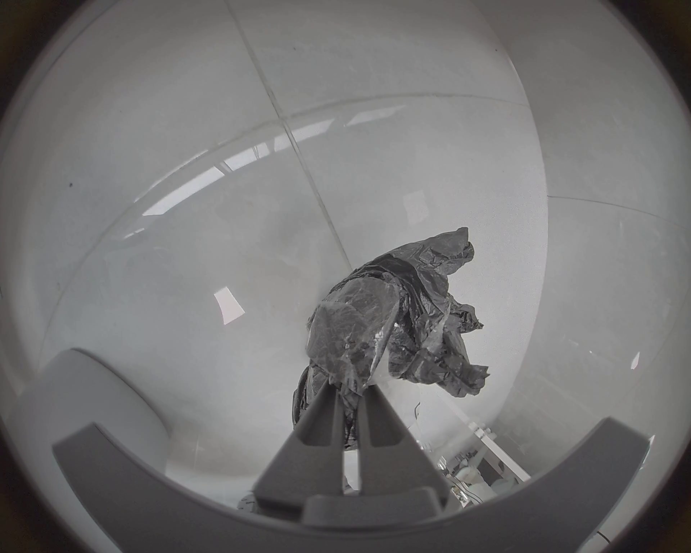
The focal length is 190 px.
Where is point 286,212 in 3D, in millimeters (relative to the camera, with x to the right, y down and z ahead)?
(-60, -65, 179)

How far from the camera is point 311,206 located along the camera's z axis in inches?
7.15

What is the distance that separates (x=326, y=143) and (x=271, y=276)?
151mm

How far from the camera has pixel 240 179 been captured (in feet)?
0.535

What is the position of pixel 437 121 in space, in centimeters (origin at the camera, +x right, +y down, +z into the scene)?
(12.0, -20.1, 18.4)

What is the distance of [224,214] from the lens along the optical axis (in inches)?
6.55

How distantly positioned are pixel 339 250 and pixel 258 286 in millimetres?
95

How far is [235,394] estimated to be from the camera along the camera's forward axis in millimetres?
203

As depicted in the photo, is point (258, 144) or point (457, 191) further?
point (457, 191)

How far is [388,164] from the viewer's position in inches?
7.32

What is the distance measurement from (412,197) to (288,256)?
0.511 ft

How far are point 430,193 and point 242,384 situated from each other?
34.2 centimetres

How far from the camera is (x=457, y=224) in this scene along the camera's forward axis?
21.4cm

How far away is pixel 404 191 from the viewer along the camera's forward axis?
0.198 meters

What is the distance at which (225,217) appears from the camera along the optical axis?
0.167 metres

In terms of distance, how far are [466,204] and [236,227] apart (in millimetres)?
290

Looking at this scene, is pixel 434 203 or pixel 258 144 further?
pixel 434 203

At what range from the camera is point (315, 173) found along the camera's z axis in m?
0.173

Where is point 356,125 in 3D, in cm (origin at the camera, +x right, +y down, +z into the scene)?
(1.2, -16.4, 16.8)

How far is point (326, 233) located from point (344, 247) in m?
0.024
